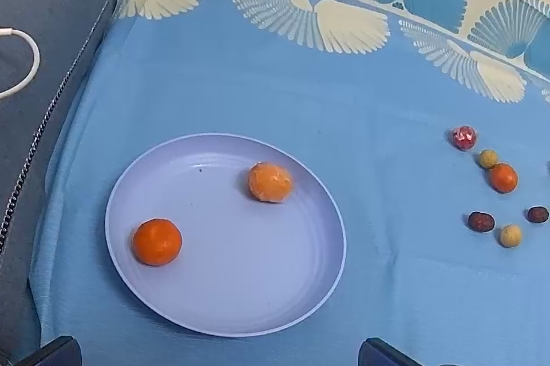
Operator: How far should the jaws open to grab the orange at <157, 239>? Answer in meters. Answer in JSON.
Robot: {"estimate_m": 0.038}
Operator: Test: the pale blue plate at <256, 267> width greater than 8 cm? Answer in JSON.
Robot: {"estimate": true}
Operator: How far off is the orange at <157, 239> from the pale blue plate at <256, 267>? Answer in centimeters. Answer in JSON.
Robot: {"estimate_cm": 8.6}
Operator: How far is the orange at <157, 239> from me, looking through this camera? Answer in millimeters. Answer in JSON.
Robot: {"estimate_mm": 319}
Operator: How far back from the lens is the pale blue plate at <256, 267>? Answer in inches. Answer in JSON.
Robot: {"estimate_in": 13.7}
